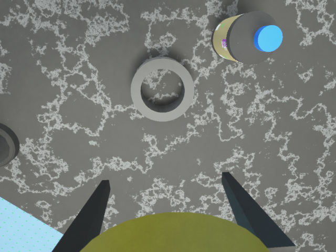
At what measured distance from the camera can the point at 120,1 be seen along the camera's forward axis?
409mm

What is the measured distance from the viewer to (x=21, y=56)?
1.406ft

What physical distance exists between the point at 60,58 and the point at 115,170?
9.65 inches

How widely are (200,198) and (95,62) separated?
36.4cm

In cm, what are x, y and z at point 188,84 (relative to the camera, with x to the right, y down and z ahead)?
(3.5, -7.1, 41.5)

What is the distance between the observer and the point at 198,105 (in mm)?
479

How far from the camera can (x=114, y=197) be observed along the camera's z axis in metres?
0.538

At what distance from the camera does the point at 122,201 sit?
543 millimetres

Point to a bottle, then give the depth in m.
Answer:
(247, 38), 0.312 m

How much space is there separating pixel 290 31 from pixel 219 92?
0.546 ft

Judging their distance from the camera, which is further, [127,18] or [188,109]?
[188,109]

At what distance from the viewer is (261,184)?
1.806ft

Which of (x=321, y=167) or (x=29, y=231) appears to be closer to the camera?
(x=321, y=167)

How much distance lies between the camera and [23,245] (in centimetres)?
153.1

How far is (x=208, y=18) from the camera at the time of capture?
42.6 centimetres

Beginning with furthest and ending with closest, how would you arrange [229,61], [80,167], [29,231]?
[29,231]
[80,167]
[229,61]

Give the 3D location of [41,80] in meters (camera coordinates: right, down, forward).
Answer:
(-0.231, -0.084, 0.444)

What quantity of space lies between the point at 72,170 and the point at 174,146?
0.221 m
